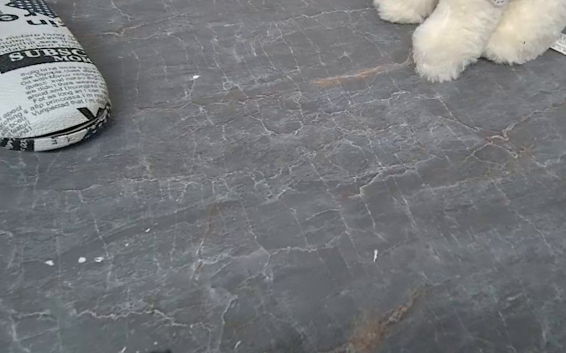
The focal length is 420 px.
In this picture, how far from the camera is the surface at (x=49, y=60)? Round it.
The surface at (x=49, y=60) sits about 27 centimeters away.
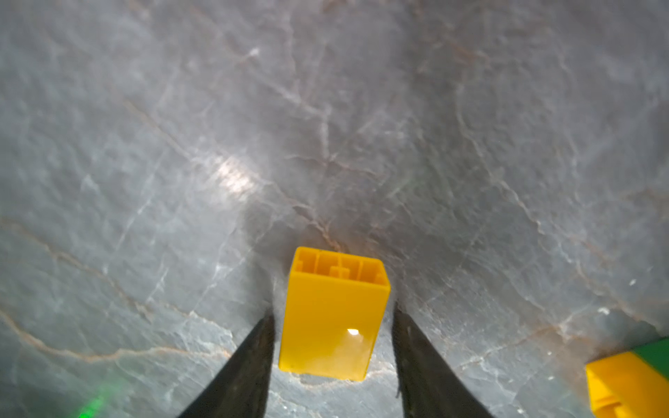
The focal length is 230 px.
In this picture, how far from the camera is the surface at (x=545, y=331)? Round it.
The surface at (x=545, y=331) sits about 10 centimeters away.
